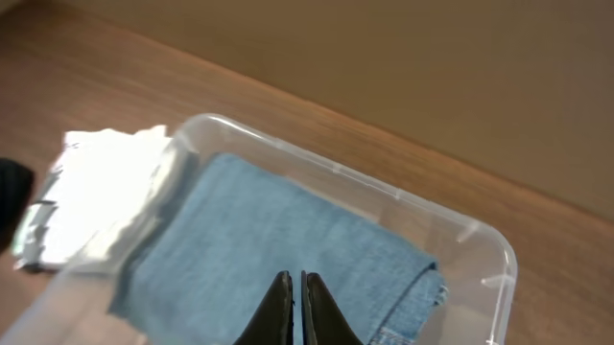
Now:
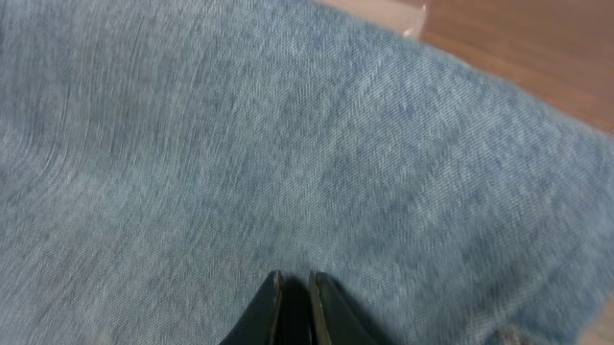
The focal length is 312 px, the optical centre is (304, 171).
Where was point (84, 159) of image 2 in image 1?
[241, 261]
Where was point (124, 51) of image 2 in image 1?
[269, 224]
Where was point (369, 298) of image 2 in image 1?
[351, 324]
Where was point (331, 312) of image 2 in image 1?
on the gripper
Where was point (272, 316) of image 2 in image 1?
on the gripper
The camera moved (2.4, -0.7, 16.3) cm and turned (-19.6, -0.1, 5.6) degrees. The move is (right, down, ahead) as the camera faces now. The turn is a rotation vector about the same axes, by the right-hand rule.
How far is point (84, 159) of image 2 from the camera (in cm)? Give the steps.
Match in image 1: (241, 261)
Lens distortion: small
Without the rotation = (241, 261) rotated by (19.6, 0.1, -5.6) degrees = (248, 157)
Shift in x = 248 - 84 = 164 px
Pixels from centre = 248 - 304 = -56 px
Depth = (focal length · move right - pixels from centre · move ahead) / shift = (312 · 2.4 - (-56) · 16.3) / 164 = (748.8 - (-912.8)) / 164 = 1661.6 / 164 = 10.1 cm
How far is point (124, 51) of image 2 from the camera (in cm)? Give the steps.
Match in image 1: (269, 224)
Lens distortion: small
Without the rotation = (269, 224) rotated by (19.6, 0.1, -5.6) degrees = (270, 120)
Shift in x = 270 - 124 = 146 px
Pixels from centre = 270 - 304 = -34 px
Depth = (focal length · move right - pixels from centre · move ahead) / shift = (312 · 2.4 - (-34) · 16.3) / 146 = (748.8 - (-554.2)) / 146 = 1303 / 146 = 8.9 cm
